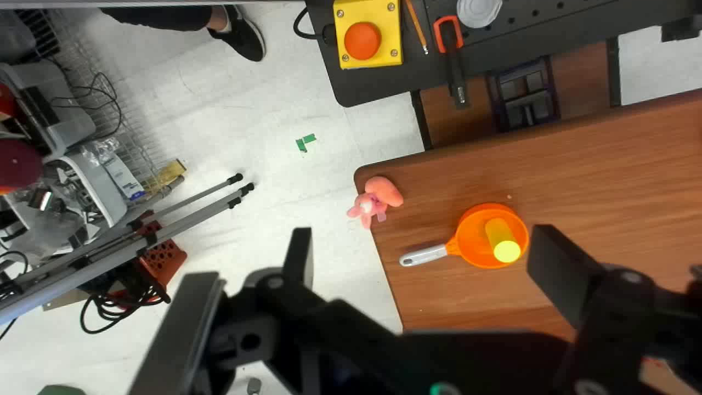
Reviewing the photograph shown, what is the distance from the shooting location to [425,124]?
45.48 inches

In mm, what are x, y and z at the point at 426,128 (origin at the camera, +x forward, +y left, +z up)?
(1157, -216, 201)

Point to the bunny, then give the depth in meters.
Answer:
[383,191], 0.522 meters

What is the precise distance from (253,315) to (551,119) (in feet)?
3.64

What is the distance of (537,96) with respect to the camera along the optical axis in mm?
1026

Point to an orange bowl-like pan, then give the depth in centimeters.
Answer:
[477, 258], 53.9 centimeters

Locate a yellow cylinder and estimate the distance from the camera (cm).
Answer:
(501, 241), 48.6 cm

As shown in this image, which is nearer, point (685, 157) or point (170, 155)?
point (685, 157)

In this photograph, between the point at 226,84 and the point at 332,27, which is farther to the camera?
the point at 226,84

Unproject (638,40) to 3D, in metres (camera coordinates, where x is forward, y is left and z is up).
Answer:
(1.081, -0.769, 0.425)

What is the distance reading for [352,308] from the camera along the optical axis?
0.10 metres

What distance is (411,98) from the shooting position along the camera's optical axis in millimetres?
1222

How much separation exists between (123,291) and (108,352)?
0.85 metres

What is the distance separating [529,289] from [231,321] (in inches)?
22.73

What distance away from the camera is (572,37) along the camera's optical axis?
1.571 feet

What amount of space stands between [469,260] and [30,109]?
1230 mm

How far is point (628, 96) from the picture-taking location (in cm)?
114.5

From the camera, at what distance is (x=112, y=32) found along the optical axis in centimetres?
129.0

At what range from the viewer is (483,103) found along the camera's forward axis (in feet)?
3.54

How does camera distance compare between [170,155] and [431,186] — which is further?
[170,155]
